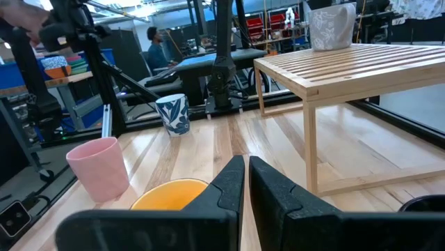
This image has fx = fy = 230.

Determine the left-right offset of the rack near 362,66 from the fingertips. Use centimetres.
19.0 cm to the right

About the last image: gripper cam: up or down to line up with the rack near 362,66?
up

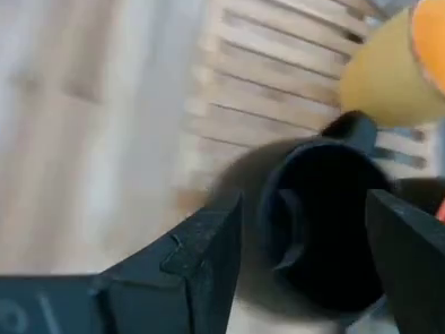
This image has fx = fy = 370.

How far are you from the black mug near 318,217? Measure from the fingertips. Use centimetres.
12.9 cm

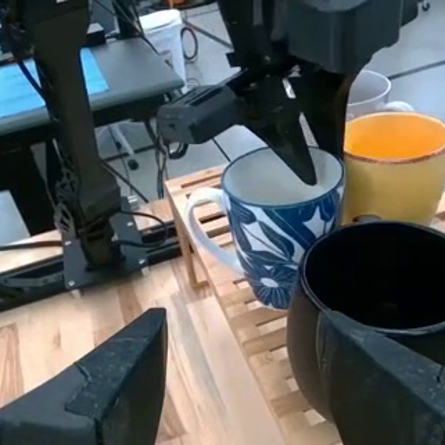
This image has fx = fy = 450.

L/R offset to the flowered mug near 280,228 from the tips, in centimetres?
4.1 cm to the right

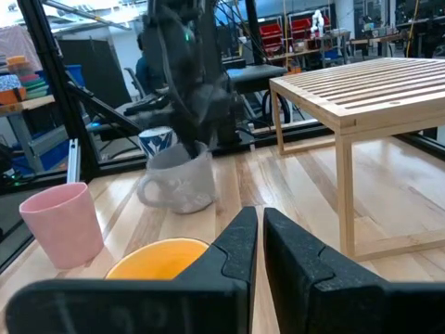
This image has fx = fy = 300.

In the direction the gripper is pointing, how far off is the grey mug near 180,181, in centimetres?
34.3 cm

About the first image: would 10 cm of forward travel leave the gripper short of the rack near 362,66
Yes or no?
yes

